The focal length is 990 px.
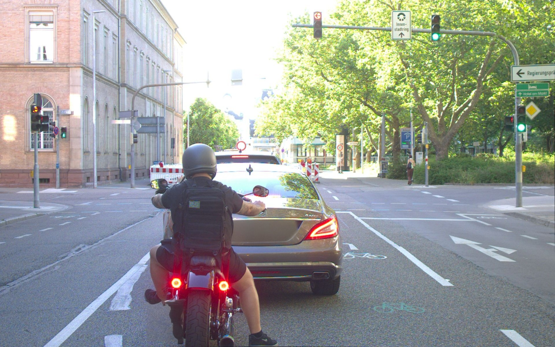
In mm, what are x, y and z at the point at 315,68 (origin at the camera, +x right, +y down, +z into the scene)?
(3028, -7653, 75312)

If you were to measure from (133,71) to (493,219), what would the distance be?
38.9 metres

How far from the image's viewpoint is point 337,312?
9.79 m

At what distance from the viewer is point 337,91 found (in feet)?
256

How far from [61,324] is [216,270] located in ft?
9.43

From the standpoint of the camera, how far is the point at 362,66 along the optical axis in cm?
6896

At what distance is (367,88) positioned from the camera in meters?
77.9

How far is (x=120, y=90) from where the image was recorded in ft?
190

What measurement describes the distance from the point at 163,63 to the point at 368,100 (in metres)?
15.9

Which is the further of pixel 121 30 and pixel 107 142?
pixel 121 30

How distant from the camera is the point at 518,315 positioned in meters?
9.79

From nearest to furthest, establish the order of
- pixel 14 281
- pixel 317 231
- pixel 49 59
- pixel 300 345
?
pixel 300 345, pixel 317 231, pixel 14 281, pixel 49 59

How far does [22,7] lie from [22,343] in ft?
139

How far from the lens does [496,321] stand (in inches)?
366

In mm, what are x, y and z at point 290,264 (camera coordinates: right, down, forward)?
(140, 907, 9614)

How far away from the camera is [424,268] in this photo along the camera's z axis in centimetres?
1363

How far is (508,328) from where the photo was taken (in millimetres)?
8934

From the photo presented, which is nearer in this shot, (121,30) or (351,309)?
(351,309)

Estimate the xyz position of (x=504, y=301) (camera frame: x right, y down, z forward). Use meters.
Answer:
(2.44, 1.40, 10.56)

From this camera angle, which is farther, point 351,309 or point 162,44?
point 162,44

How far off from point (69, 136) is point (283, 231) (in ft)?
131

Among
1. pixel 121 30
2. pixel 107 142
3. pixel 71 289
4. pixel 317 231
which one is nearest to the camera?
pixel 317 231

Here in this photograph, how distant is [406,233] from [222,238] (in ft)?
43.5
